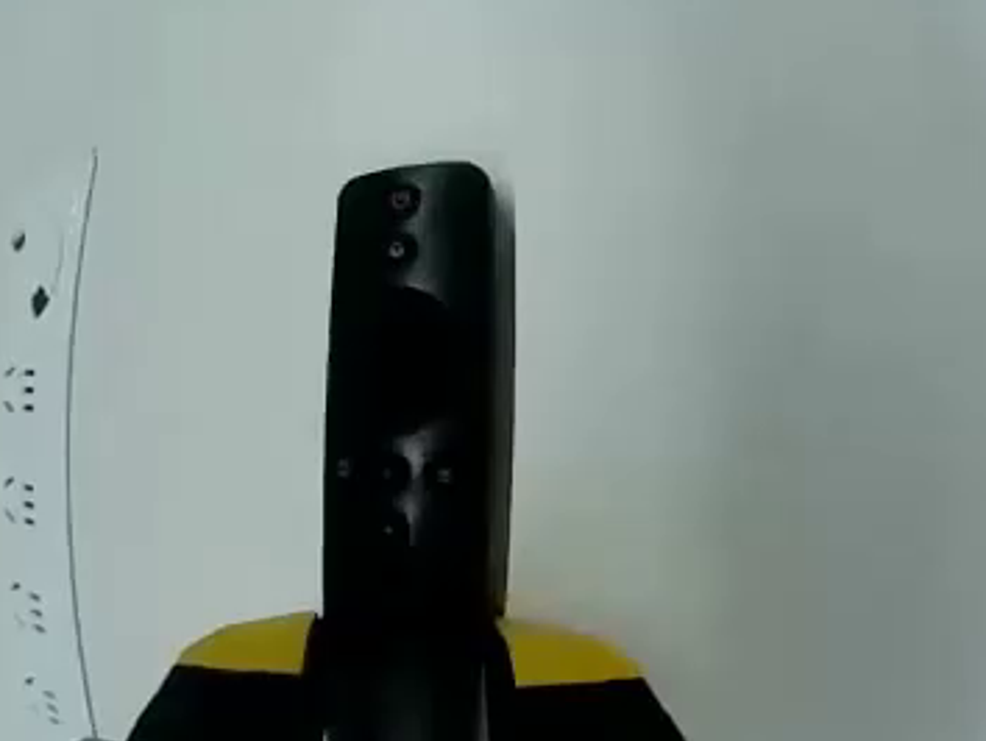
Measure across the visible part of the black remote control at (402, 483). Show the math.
True size ≈ 3.5 cm
Opposite edges: (323, 480), (490, 487)
Apparent size = sqrt((490 - 323)^2 + (487 - 480)^2) = 167 px
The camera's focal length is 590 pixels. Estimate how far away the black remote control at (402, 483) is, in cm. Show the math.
Distance = focal length * true size / apparent size = 590 * 3.5 / 167 = 12.4 cm
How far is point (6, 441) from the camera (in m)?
0.20
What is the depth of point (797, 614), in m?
0.10
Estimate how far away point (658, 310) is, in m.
0.13
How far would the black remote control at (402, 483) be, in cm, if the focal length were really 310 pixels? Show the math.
Distance = focal length * true size / apparent size = 310 * 3.5 / 167 = 6.5 cm
